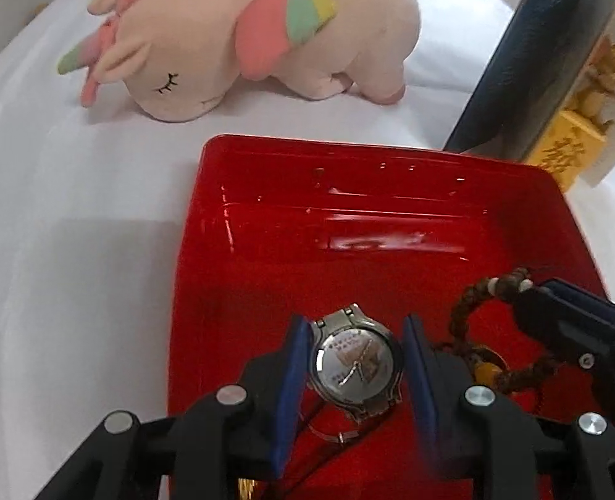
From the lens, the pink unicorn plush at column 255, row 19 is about 23 cm away.
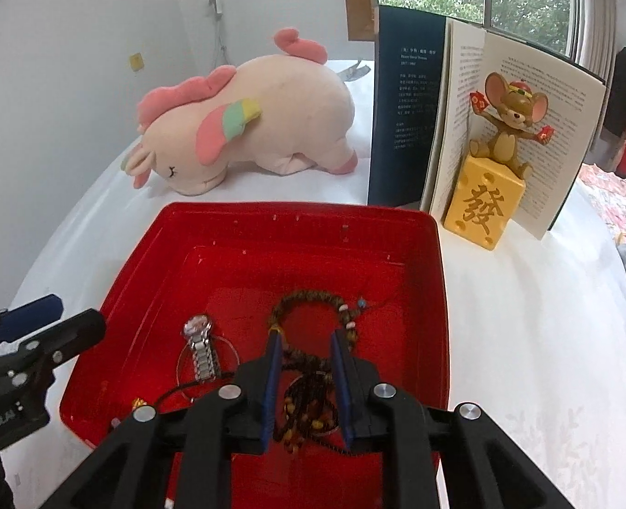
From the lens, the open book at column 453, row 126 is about 19 cm away.
